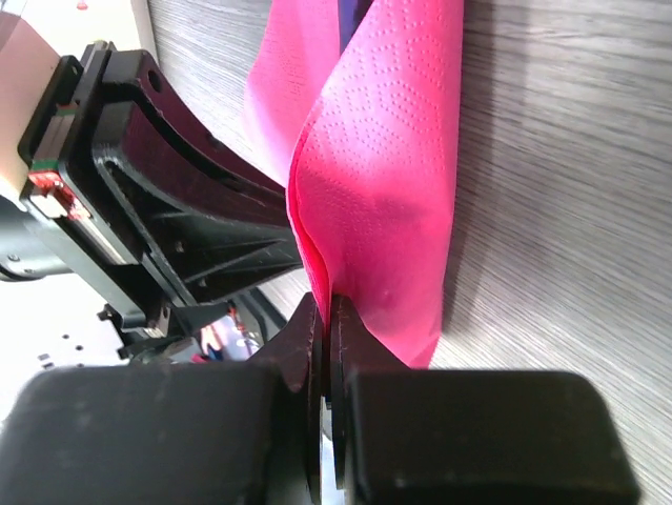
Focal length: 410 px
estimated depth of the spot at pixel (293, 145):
0.220 m
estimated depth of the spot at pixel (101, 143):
0.116 m
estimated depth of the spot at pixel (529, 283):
0.134 m
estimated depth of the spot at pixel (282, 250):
0.192 m
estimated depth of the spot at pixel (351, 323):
0.108 m
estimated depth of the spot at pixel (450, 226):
0.142 m
